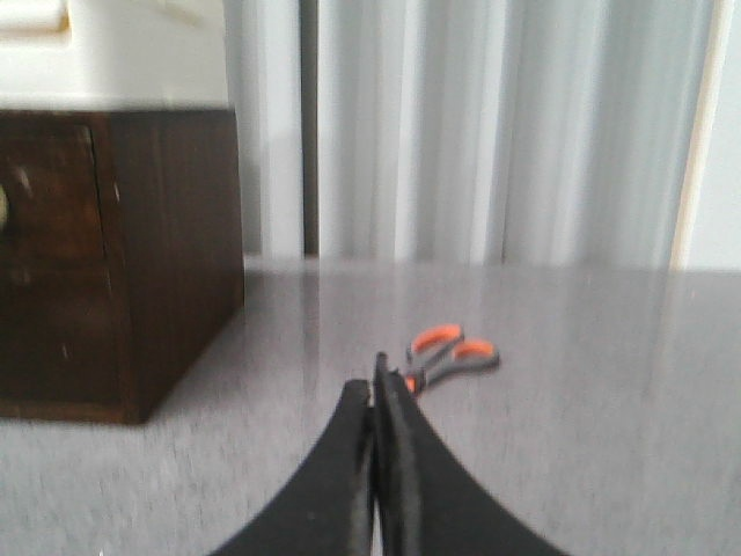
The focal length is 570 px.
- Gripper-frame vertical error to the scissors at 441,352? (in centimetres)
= down by 18.4
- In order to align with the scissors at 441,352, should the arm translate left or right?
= right
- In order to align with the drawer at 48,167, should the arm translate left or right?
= left
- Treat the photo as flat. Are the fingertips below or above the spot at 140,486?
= above
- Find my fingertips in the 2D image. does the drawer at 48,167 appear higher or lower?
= higher
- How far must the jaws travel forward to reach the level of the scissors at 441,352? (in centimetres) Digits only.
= 35.7
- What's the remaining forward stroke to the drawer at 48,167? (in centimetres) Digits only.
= 25.0
